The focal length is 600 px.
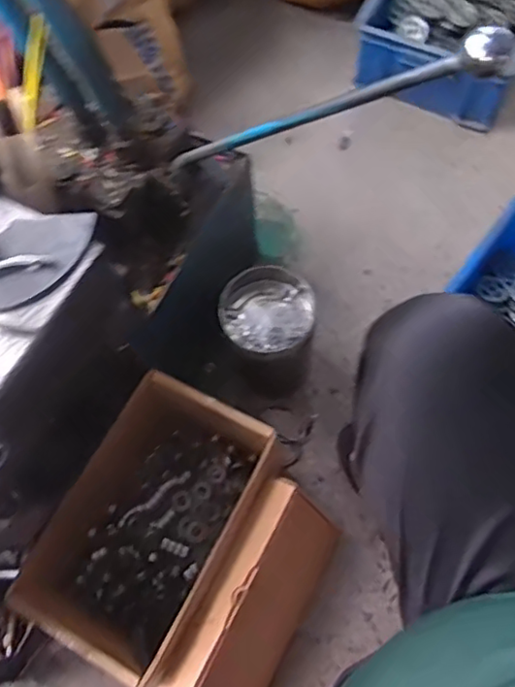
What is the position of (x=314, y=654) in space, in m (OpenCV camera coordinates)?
(0.078, 0.423, 0.832)

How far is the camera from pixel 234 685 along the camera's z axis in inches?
30.77

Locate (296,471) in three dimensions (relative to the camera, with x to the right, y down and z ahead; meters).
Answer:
(0.060, 0.197, 0.936)

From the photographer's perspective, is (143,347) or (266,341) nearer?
(266,341)

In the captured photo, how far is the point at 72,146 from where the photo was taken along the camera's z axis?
723mm

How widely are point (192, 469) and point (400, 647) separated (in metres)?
0.500

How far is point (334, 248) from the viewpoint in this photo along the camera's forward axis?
3.710 feet

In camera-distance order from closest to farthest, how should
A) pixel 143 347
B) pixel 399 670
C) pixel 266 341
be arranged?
pixel 399 670, pixel 266 341, pixel 143 347

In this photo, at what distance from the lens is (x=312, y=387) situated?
3.164ft

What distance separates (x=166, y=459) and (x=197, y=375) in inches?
6.15

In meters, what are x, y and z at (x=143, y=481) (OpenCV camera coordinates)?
(-0.166, 0.200, 0.885)

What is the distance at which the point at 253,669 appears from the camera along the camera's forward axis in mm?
798

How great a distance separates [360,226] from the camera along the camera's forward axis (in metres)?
1.153

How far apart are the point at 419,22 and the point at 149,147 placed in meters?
0.708

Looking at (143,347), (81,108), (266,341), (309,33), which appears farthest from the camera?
(309,33)

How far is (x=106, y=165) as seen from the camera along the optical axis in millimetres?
706

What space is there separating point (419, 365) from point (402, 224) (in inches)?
29.62

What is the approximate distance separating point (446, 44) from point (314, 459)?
0.816 m

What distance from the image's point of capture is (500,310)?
3.242 ft

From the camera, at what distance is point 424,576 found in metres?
0.478

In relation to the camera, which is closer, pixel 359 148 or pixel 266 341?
pixel 266 341

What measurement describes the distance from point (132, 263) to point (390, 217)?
23.01 inches

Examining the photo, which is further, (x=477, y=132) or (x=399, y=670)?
(x=477, y=132)
